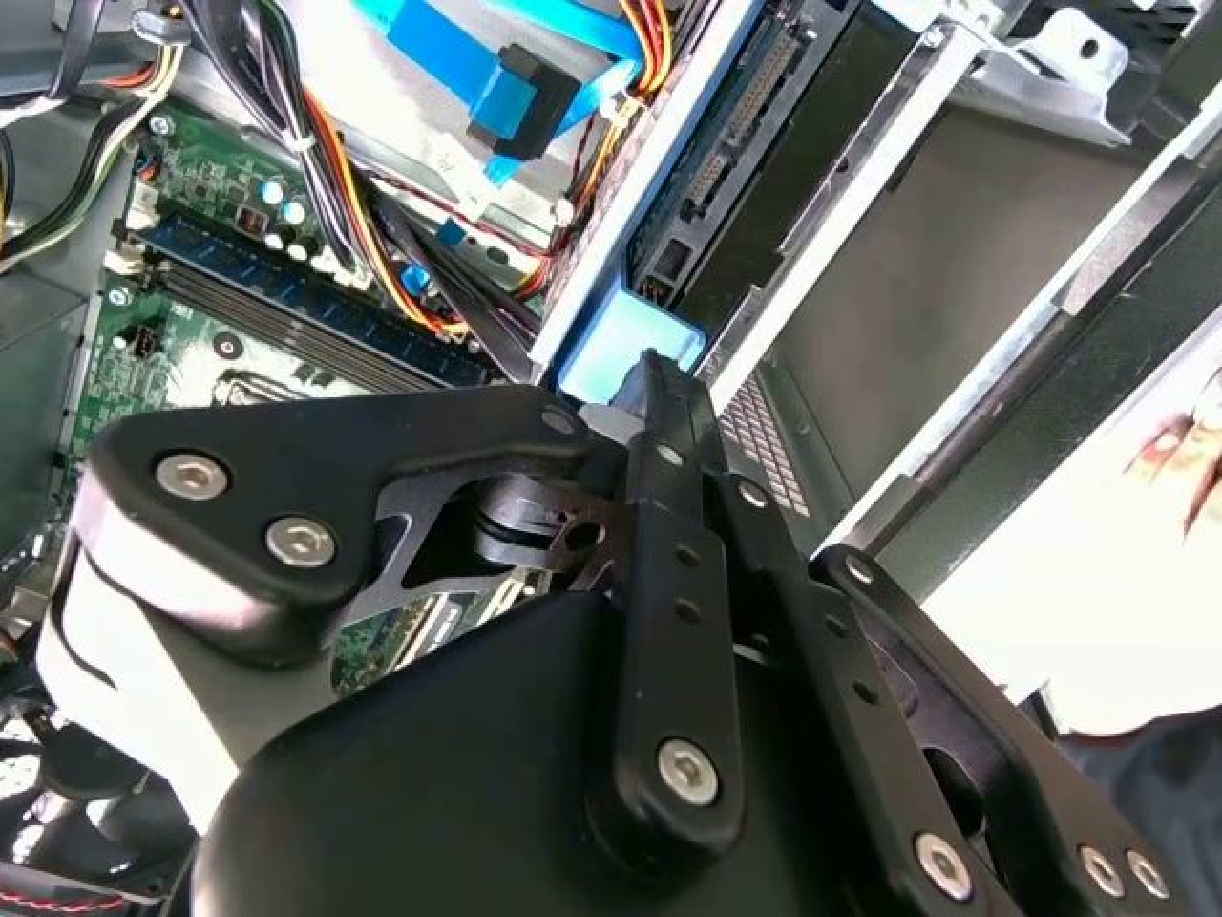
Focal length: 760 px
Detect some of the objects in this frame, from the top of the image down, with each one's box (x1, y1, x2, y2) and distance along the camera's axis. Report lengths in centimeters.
1. green circuit board: [145, 105, 319, 241]; 27.6 cm
2. blue plastic latch: [437, 218, 466, 248]; 24.8 cm
3. blue plastic latch: [401, 266, 432, 296]; 26.1 cm
4. green circuit board: [65, 275, 367, 501]; 30.2 cm
5. blue plastic latch: [559, 283, 706, 403]; 15.9 cm

